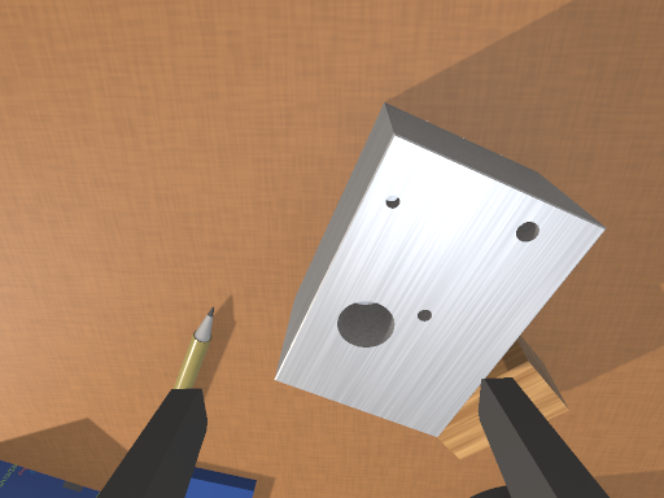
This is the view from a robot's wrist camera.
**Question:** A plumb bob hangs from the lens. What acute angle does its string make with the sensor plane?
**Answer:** 63 deg.

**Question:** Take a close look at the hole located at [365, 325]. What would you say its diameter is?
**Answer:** 0.8 inches.

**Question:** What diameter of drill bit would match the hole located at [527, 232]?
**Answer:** 0.3 inches.

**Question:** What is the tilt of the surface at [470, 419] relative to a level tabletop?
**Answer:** 0 deg.

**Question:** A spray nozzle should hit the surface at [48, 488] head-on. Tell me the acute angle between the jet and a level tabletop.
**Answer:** 0 deg.

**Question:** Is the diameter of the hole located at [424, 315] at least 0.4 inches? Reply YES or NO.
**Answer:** NO.

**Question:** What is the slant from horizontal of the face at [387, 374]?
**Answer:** 0 deg.

